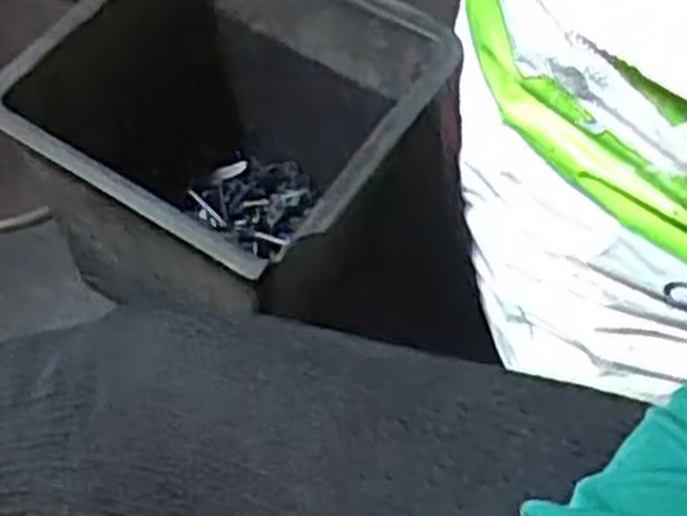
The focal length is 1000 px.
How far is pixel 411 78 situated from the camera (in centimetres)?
77.1

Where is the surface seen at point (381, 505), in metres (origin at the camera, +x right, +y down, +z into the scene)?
(0.016, 0.104, 0.425)

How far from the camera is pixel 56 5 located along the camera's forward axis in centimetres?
111.8

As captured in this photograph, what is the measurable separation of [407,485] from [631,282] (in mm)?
313

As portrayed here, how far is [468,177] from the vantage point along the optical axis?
2.499ft

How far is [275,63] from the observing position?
85.0 centimetres

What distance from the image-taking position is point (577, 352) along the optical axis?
0.757 m

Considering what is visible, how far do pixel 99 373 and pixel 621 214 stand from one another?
342mm

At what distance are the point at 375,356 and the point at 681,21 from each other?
0.735ft

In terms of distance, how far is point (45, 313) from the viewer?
0.860 meters

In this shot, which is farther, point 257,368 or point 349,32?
point 349,32

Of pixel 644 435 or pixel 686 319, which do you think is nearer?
pixel 644 435

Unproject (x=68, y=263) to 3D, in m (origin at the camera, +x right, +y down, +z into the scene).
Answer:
(-0.237, 0.004, 0.849)

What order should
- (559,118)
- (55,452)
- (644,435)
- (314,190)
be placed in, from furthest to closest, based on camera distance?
(314,190) → (559,118) → (55,452) → (644,435)

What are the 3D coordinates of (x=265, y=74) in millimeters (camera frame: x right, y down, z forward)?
(-68, -160, 869)

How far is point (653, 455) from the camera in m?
0.379

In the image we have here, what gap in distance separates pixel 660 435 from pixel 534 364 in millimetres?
423

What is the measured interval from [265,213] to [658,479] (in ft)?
1.981

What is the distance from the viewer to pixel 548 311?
0.748 metres

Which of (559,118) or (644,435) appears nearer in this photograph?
(644,435)

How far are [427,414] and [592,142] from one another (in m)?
0.248

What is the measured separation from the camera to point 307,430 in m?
0.441

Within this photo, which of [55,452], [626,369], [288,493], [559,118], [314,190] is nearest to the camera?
[288,493]
